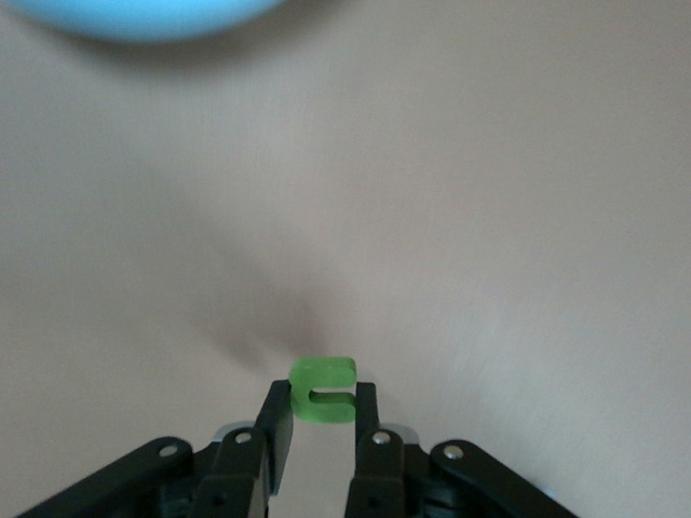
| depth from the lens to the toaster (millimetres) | No toaster in this image |
